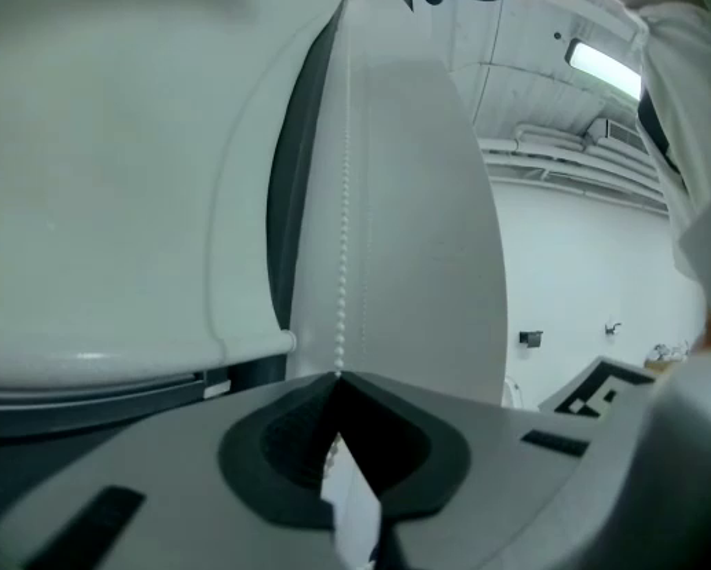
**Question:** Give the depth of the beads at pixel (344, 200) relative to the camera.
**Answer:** 23.9 centimeters

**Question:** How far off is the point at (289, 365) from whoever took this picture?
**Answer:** 21.8 centimeters

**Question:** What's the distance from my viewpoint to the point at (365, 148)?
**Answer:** 24.8 centimeters

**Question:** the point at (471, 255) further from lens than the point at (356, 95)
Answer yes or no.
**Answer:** No

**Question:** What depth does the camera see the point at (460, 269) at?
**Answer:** 20.3 centimeters

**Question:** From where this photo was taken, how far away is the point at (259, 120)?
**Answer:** 19.5 centimeters

